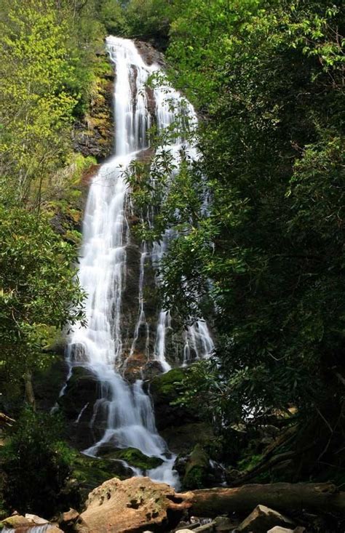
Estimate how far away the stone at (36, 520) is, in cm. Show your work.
Endpoints: (25, 514), (47, 524)
True size ≈ 41.8 cm
Size in the image = √((47 − 25)² + (524 − 514)²) = 24 px
Focal length ≈ 520 px
Depth = focal length × true size / size in the image = 520 × 41.8 / 24 = 905.7 cm
